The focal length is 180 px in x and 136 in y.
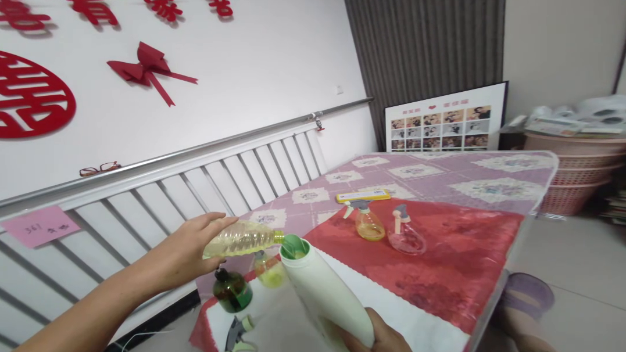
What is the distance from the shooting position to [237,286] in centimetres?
46.6

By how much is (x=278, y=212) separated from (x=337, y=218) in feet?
0.956

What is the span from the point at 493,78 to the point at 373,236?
4.311 ft

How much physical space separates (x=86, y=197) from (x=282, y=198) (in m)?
0.860

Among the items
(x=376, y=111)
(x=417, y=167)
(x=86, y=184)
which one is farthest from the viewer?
(x=376, y=111)

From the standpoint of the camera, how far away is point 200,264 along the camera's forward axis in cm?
21.3

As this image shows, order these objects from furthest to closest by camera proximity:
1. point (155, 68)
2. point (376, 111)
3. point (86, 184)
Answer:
point (376, 111), point (155, 68), point (86, 184)

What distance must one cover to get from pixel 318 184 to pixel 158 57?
110.8cm

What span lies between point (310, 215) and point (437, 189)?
1.750 ft

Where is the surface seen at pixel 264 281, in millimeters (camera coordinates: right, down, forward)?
(-142, 396, 520)

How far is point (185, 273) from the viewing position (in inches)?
7.68

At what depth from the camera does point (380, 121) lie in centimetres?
169.1

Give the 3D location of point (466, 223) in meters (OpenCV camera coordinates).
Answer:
(0.427, 0.180, 0.680)

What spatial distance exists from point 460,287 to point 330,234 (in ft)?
1.064

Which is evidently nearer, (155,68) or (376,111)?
(155,68)

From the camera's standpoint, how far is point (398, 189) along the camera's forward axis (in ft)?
3.112

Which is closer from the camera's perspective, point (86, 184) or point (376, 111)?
point (86, 184)

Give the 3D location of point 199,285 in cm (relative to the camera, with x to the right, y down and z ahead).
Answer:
(-36.5, 47.6, 54.1)

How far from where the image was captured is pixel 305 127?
3.870 ft

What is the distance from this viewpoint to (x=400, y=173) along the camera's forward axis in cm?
110.1

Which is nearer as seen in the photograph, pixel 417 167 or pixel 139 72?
pixel 139 72

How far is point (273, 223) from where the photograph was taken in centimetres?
82.7

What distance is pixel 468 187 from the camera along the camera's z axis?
34.84 inches
